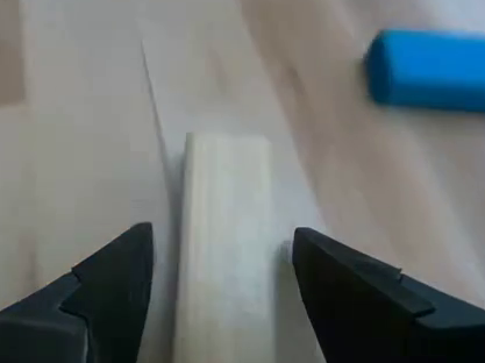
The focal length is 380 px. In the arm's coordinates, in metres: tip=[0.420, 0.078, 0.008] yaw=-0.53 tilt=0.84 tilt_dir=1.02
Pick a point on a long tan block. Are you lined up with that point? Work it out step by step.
Long tan block: at (227, 233)
Where the gripper would land if lowered vertically: (227, 242)
Error right in the picture ≈ -0.001 m
Error up in the picture ≈ 0.001 m
Picture right, in the arm's axes = (cos(yaw), sin(yaw)) = (cos(-0.53), sin(-0.53)) = (0.863, -0.506)
Picture up, in the arm's axes = (-sin(yaw), cos(yaw)) = (0.506, 0.863)
Move = error right × picture right + error up × picture up = -0.001 × (0.863, -0.506) + 0.001 × (0.506, 0.863) = (0.000, 0.001) m
New position = tip + move = (0.420, 0.078) + (0.000, 0.001) = (0.420, 0.079) m
Distance to move = √(0.000² + 0.001²) = 0.001 m
Lined up (within 0.02 m)? 0.001 < 0.02, so yes
